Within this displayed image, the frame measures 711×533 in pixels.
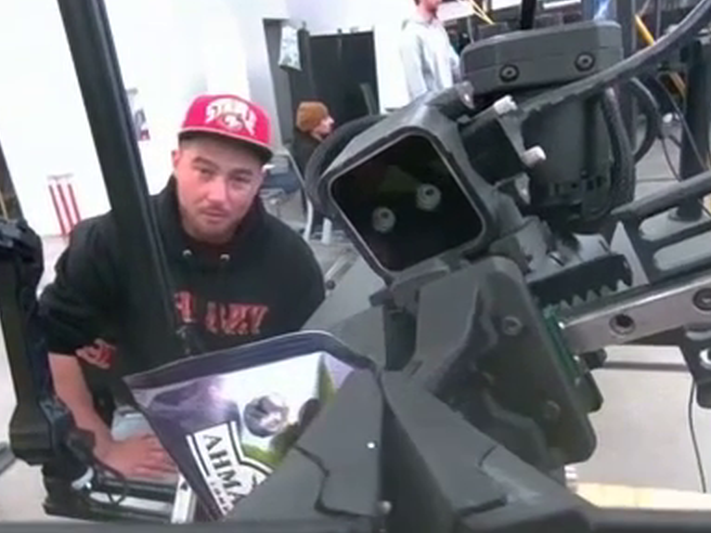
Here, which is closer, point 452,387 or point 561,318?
point 452,387

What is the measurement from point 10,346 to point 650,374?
2347 millimetres

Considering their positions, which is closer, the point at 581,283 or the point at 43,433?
the point at 581,283

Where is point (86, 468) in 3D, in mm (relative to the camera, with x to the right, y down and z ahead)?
(-382, 287, 816)

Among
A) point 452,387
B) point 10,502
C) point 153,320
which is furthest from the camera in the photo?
point 10,502

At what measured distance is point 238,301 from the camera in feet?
3.42

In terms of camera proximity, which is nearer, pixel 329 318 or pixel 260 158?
pixel 260 158

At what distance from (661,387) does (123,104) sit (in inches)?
90.76

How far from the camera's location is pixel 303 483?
63mm

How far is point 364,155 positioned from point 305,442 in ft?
0.45

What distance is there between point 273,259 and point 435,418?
3.338ft

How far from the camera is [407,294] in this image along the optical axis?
196 millimetres

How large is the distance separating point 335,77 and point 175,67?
1254 millimetres

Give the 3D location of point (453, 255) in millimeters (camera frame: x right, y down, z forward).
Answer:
(32, -4, 203)

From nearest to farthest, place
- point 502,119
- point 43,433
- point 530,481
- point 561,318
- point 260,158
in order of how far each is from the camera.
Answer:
point 530,481 < point 561,318 < point 502,119 < point 43,433 < point 260,158

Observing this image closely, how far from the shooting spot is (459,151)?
19.3cm

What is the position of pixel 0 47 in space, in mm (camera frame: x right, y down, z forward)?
(-2575, -1591, 4260)

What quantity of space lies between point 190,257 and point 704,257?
2.993ft

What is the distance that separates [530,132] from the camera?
8.88 inches

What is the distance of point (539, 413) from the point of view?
0.537 feet

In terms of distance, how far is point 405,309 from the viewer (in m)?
0.19

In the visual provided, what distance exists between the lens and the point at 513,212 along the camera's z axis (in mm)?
204

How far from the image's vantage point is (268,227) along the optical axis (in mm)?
1097
